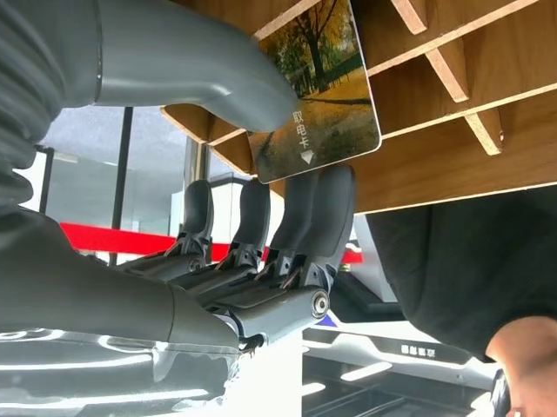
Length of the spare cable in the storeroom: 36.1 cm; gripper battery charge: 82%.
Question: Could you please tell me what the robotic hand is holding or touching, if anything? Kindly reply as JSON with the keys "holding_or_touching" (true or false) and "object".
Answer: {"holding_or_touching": true, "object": "card with a picture of a tree on it"}

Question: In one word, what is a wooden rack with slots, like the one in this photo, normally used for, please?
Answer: Storage

Question: Are the camera and the card at (323, 90) more than 50 mm apart?
Answer: Yes.

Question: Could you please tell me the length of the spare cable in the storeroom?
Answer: It is 36.1 cm.

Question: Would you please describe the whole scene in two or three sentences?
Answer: A dark grey robotic hand reaches towards a wooden structure with dividers, with a printed card between its thumb and fingers. The view appears to be upside down or tilted, and a person in dark clothing is partly visible on the right. Behind them is a bright indoor space with glass panels, a red stripe and ceiling lights.

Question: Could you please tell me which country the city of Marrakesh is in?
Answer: Marrakesh is in Morocco.

